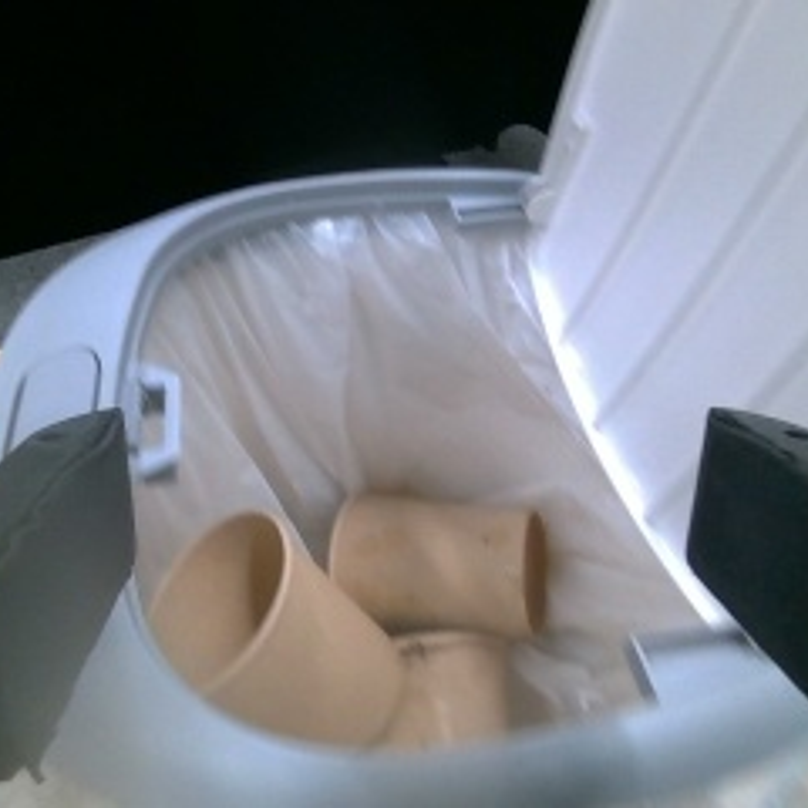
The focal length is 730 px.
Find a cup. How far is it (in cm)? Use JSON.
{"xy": [439, 563], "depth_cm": 30.8}
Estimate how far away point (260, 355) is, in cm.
26.9
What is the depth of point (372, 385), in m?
0.298
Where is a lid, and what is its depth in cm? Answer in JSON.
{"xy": [796, 196], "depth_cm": 14.3}
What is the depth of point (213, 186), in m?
1.597
